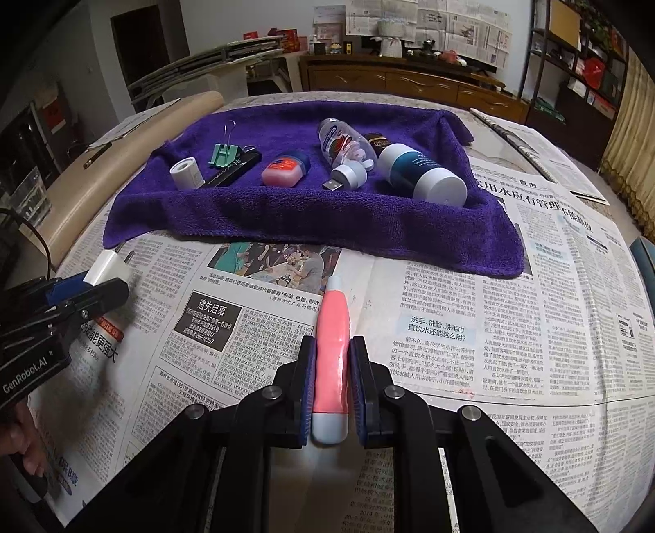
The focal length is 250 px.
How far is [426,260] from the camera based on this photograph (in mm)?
157

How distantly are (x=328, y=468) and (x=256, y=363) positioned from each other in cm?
6.6

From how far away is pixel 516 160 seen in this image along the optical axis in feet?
0.832

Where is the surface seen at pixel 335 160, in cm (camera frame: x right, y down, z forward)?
(0.2, -10.2, 19.8)

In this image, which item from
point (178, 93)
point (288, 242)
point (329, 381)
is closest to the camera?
point (329, 381)

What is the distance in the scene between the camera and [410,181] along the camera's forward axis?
153 millimetres

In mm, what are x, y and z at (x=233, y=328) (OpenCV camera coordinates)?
(-59, 28, 139)

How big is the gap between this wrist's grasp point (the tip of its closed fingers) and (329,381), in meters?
0.027

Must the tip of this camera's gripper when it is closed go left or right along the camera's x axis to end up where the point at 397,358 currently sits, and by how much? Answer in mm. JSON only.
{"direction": "right", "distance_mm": 33}

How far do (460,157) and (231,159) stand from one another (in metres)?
0.222

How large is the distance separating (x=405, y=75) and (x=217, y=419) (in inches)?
82.96

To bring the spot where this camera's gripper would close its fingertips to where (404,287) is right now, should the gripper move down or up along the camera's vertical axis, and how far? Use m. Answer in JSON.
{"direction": "up", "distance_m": 0.032}

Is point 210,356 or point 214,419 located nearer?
point 214,419

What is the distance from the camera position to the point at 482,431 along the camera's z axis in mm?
52

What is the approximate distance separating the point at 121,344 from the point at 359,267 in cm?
18.1

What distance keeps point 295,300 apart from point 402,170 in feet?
0.374

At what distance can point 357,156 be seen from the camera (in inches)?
7.40

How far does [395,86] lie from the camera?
57.20 inches

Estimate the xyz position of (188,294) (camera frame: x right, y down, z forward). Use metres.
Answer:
(-0.098, 0.010, 0.152)

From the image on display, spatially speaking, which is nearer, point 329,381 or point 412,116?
point 329,381

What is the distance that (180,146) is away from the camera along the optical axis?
9.71 inches

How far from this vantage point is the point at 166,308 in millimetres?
146

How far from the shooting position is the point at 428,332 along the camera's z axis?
0.431 ft

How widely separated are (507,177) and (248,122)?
0.340 meters

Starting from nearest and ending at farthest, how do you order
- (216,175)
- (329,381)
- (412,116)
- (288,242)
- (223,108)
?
(329,381)
(288,242)
(216,175)
(412,116)
(223,108)

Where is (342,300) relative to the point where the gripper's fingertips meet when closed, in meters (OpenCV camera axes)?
(0.004, -0.026, 0.003)

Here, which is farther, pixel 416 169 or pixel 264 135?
pixel 264 135
